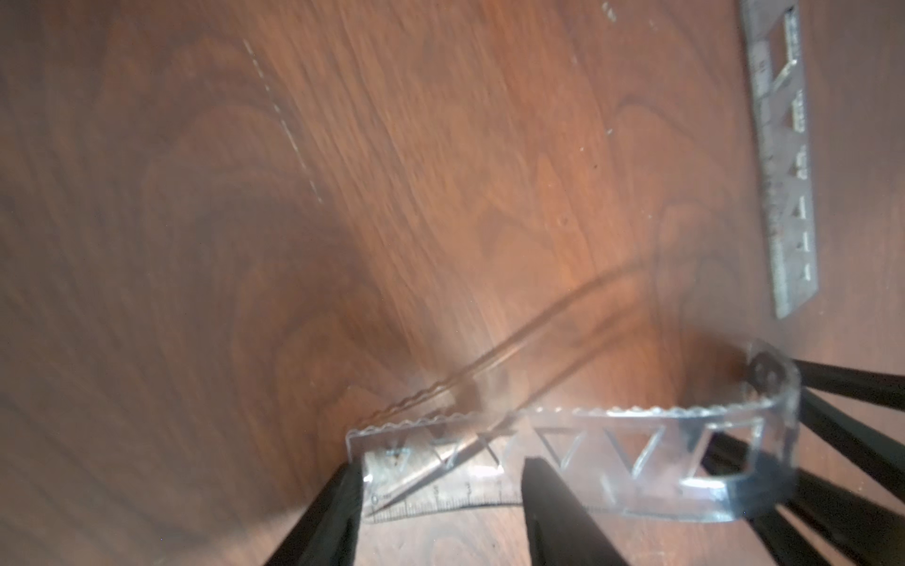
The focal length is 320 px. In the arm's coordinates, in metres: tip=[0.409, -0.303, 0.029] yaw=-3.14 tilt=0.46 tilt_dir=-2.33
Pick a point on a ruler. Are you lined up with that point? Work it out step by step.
Ruler: at (787, 183)
Where the gripper would land: (438, 446)
Gap right in the picture ≈ 0.161 m
Gap up in the picture ≈ 0.085 m
Picture right, in the arm's axes = (cos(yaw), sin(yaw)) = (cos(-3.14), sin(-3.14)) = (-1.000, -0.002)
Picture up, in the arm's axes = (-sin(yaw), cos(yaw)) = (0.002, -1.000)
Move = gap right × picture right + gap up × picture up = 0.161 × (-1.000, -0.002) + 0.085 × (0.002, -1.000) = (-0.161, -0.085) m
New position = tip + move = (0.409, -0.303) + (-0.161, -0.085) = (0.248, -0.388) m
Distance to move = √((-0.161)² + (-0.085)²) = 0.182 m
Lined up (within 0.02 m)? 0.182 ≥ 0.02, so no
